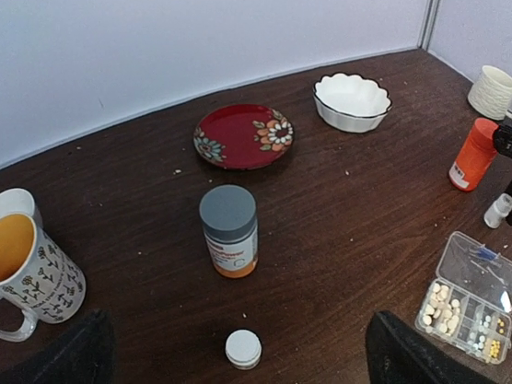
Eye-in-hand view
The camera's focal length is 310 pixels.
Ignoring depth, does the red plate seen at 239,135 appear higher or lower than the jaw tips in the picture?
In the picture, the red plate seen at 239,135 appears higher than the jaw tips.
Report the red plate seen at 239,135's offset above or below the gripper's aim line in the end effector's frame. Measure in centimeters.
It's 6.4 centimeters down in the gripper's frame.
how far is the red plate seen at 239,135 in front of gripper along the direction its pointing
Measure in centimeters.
Looks like 41.3 centimeters.
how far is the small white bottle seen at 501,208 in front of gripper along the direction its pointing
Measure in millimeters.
Roughly 214 millimeters.
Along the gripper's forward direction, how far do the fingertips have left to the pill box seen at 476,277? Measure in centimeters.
Roughly 15.9 centimeters.
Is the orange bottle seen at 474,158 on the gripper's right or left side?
Should be right.
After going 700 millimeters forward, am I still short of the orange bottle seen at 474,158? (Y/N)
N
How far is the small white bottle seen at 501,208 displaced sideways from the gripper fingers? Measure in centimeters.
Estimate: 36.1 centimeters to the right.
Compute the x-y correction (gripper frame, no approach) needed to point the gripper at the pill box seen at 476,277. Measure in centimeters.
The gripper should go 30.2 centimeters to the right and 16.0 centimeters down.
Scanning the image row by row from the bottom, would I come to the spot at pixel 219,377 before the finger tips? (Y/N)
Y.
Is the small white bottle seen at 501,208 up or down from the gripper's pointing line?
It's down in the gripper's frame.
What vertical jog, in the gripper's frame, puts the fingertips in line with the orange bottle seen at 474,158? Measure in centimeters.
You'd move 4.2 centimeters down.
